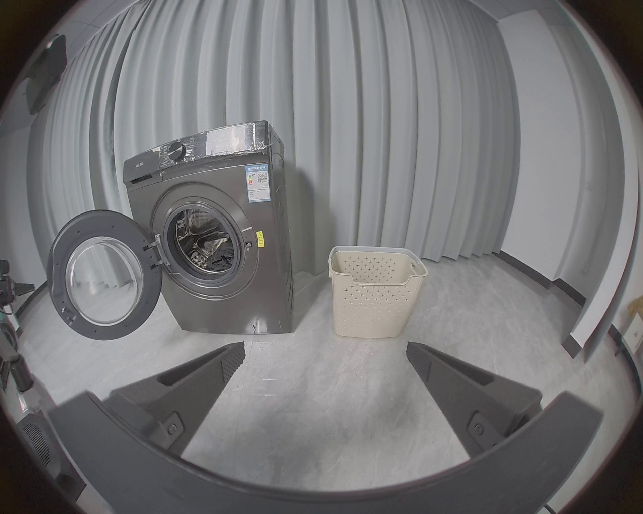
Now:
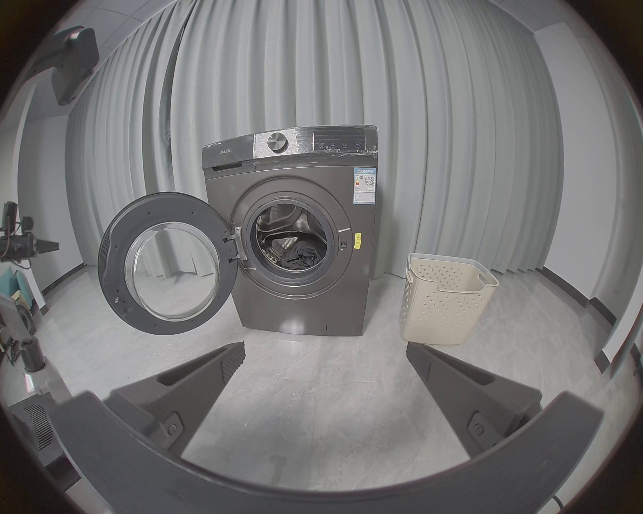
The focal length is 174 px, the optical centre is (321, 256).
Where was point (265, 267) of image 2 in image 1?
[187, 271]
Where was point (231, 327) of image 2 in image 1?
[173, 330]
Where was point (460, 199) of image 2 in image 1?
[400, 188]
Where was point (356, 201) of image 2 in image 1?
[251, 199]
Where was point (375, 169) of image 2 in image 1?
[271, 165]
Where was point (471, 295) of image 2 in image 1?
[395, 287]
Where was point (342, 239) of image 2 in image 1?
[246, 239]
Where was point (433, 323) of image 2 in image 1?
[360, 317]
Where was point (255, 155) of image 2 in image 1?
[161, 165]
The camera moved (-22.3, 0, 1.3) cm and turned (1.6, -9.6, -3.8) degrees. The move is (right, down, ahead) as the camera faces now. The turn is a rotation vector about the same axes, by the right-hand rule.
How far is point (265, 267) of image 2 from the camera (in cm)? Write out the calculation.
Match in image 1: (187, 271)
Lens distortion: too large to triangulate
Estimated depth ≈ 66.9 cm
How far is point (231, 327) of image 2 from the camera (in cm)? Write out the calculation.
Match in image 1: (173, 330)
Lens distortion: too large to triangulate
Estimated depth ≈ 83.4 cm
